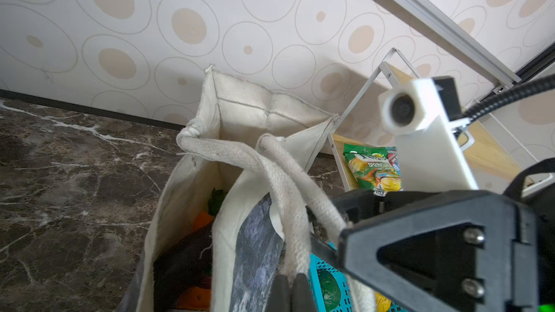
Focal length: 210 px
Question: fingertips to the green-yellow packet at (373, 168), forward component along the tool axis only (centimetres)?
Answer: approximately 31.8 cm

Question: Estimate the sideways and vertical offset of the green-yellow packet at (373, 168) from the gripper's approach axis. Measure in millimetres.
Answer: 175 mm to the right, 111 mm down

